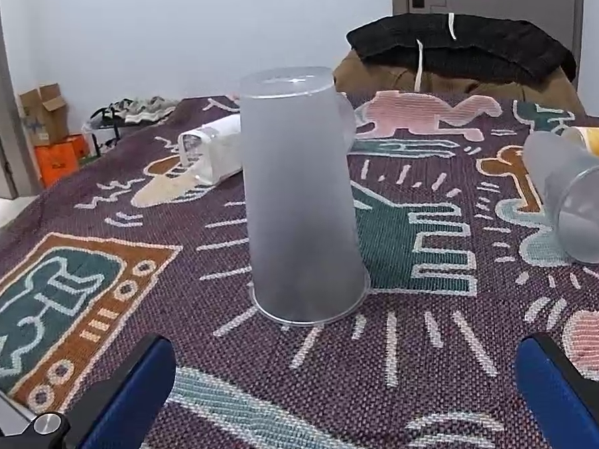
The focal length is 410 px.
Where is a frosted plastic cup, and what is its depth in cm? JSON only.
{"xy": [309, 273], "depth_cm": 25.2}
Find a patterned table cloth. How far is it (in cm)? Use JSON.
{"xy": [394, 411], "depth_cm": 19.9}
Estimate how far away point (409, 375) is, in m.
0.222
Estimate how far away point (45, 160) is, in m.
2.235
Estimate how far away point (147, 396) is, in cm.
8.7
